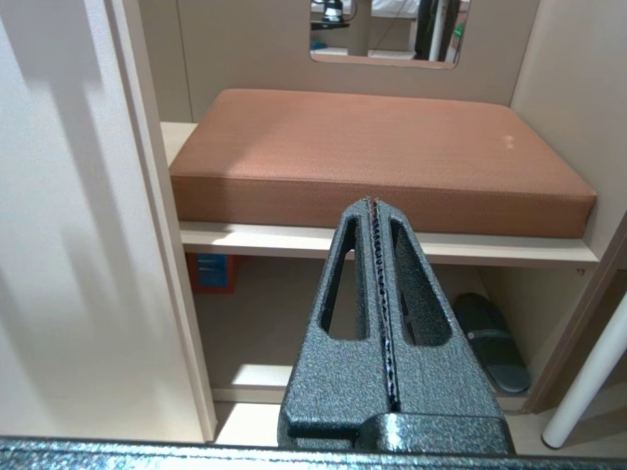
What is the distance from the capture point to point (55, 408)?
0.743m

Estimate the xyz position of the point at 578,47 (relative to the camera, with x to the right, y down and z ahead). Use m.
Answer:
(0.473, -0.335, 0.723)

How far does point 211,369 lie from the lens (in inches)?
35.25

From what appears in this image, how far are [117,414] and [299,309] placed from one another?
1.463 feet

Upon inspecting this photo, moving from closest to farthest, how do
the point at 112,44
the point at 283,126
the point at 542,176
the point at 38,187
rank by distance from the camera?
the point at 112,44, the point at 38,187, the point at 542,176, the point at 283,126

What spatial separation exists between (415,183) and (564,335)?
1.338 feet

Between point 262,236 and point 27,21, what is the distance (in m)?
0.391

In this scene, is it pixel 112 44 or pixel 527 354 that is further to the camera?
pixel 527 354

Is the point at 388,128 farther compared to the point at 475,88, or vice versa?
the point at 475,88

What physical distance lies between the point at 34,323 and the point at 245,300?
0.496 metres

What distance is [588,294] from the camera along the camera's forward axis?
26.81 inches

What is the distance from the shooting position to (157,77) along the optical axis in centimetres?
101.2

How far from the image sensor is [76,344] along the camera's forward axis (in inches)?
25.61

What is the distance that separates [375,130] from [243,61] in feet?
1.268

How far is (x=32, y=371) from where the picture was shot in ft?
2.250

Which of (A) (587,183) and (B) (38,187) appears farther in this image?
(A) (587,183)

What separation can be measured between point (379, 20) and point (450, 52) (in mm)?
181

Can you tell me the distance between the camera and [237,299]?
3.478 feet

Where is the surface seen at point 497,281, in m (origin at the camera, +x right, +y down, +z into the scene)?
(0.454, 0.114, 1.020)

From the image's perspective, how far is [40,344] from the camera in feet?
2.132

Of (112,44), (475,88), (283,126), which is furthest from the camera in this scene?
(475,88)

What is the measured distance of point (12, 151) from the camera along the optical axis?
1.551ft

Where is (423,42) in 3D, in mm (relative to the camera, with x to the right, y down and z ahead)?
(251, -440, 947)
